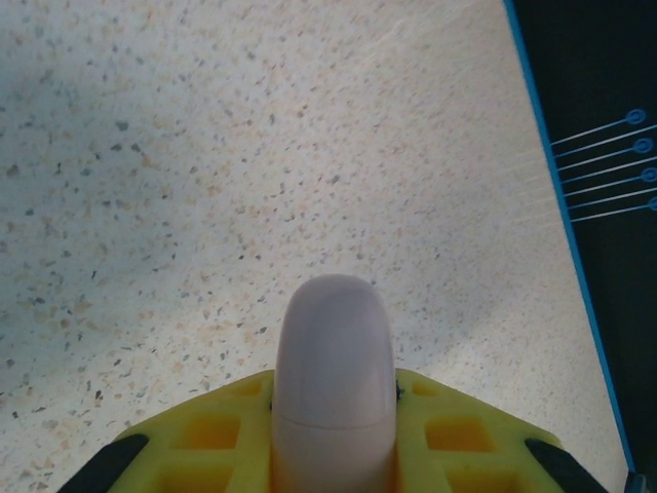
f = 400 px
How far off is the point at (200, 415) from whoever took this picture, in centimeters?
6.8 cm
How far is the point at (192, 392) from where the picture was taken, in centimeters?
14.5 cm
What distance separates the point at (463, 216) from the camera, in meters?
0.316 m
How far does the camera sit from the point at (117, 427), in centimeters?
12.6 cm
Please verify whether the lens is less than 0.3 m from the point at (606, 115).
Nope
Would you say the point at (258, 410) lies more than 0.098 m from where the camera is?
Nope
